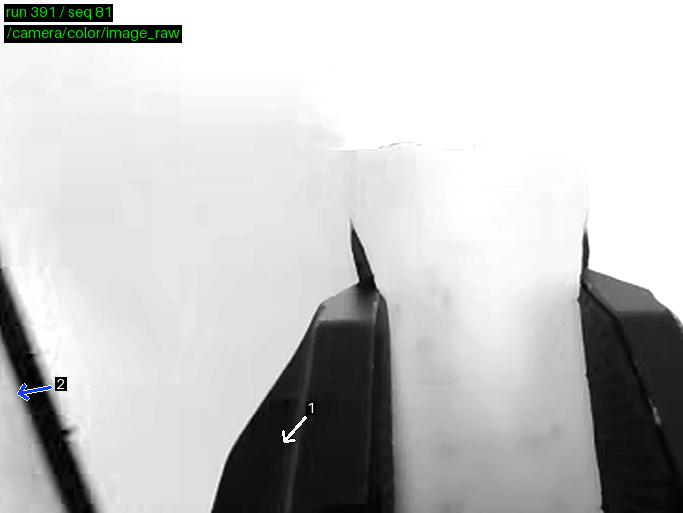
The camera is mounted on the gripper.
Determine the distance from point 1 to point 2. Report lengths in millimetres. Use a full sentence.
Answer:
Taking depth into account, point 1 and point 2 are 74 mm apart.
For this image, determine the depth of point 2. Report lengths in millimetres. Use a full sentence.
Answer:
Point 2 lies at roughly 124 mm from the camera.
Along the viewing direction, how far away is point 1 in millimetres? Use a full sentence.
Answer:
The camera sees point 1 at a depth of 67 mm.
